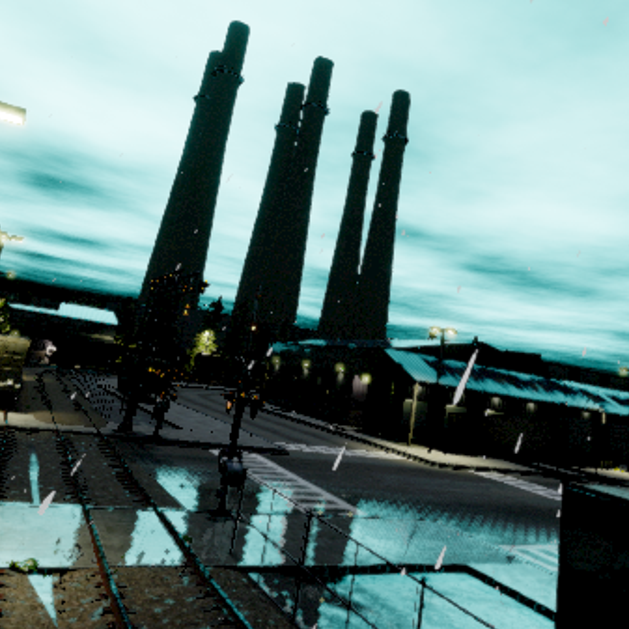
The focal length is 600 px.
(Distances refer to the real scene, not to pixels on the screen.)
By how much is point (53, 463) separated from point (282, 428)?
1184 inches

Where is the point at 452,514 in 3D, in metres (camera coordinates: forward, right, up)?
(28.04, 6.32, -8.66)

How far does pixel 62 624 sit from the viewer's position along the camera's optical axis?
1230 cm

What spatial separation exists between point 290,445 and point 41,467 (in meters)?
20.8

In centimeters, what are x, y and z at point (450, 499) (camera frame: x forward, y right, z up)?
(3176, 708, -911)

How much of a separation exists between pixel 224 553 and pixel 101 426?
22.6 m

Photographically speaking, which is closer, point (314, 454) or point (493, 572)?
point (493, 572)

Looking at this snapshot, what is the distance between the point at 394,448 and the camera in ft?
161

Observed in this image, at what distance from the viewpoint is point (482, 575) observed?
61.0ft

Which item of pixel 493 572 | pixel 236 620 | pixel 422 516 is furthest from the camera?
pixel 422 516

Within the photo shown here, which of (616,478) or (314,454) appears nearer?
(314,454)

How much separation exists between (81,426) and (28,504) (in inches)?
710

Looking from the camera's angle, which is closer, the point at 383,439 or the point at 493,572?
the point at 493,572

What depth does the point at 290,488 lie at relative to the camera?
28758 millimetres

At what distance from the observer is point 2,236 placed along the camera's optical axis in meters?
36.2

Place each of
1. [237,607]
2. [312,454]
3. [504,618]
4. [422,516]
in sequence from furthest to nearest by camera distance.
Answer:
[312,454], [422,516], [504,618], [237,607]

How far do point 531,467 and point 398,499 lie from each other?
82.2 ft

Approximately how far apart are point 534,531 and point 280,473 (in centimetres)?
1243

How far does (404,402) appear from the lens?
58997 mm

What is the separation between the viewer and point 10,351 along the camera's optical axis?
38891 millimetres

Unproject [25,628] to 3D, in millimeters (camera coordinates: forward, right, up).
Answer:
(11868, -4852, -5209)

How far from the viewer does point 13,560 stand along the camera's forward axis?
14755 millimetres

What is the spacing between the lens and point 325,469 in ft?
117
